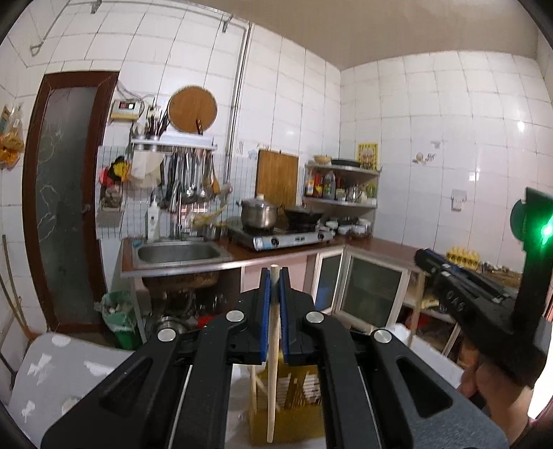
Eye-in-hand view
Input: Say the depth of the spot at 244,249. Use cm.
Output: Around 128.4 centimeters.
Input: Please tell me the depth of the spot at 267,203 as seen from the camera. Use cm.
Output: Around 138.8 centimeters.
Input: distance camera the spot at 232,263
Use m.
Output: Around 1.064 meters.
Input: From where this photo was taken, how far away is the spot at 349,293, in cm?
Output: Around 166.9 centimeters.
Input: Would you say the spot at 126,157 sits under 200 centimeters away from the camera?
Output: Yes.
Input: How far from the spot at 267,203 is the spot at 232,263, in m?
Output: Around 0.488 meters.
